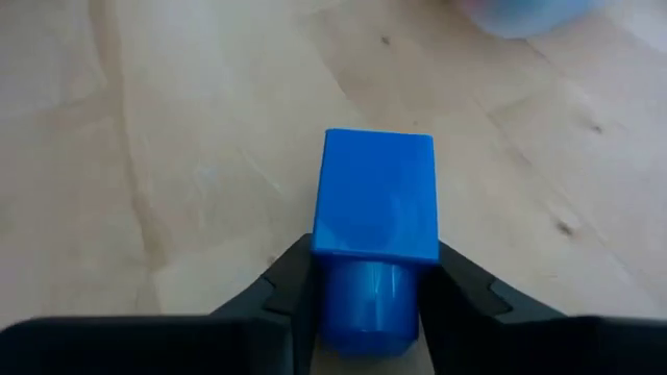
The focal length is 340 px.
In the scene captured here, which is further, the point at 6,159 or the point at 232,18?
the point at 232,18

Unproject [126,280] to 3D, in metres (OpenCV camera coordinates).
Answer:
(-0.067, 0.030, 0.108)

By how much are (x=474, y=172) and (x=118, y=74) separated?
0.159m

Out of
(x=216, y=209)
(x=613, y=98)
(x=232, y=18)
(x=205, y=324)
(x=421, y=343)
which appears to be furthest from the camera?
(x=232, y=18)

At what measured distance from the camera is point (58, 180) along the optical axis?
0.126 meters

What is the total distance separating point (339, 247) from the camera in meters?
0.081

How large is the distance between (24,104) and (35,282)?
8.3 cm

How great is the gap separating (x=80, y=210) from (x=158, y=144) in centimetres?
3.6

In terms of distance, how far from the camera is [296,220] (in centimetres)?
11.7

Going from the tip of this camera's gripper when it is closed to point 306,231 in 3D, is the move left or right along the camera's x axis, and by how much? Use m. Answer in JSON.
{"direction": "left", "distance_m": 0.020}

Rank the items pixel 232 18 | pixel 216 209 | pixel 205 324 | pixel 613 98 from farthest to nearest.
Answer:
pixel 232 18 → pixel 613 98 → pixel 216 209 → pixel 205 324

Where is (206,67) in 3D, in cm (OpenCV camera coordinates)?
(-5.8, -5.5, 15.3)

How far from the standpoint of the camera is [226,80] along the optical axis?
0.149m

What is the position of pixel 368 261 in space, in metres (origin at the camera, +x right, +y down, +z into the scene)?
(0.008, 0.018, 0.081)

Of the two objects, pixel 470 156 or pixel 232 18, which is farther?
pixel 232 18

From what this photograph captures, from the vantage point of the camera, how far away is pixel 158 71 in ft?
0.498

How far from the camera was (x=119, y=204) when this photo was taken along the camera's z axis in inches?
4.76

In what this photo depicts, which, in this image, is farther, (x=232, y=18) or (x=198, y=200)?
(x=232, y=18)

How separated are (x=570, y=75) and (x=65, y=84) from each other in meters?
0.224

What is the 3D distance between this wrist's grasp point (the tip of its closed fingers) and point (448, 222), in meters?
0.030

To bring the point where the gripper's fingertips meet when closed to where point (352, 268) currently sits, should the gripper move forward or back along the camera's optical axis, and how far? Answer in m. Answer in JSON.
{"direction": "back", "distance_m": 0.028}

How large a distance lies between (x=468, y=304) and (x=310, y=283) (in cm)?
3.4

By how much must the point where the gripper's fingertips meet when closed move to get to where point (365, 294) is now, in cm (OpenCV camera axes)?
(-0.4, 0.6, -3.0)

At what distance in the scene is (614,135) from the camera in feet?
0.436

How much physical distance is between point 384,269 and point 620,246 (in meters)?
0.089

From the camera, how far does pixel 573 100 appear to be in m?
0.142

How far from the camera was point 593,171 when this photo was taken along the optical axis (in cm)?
12.5
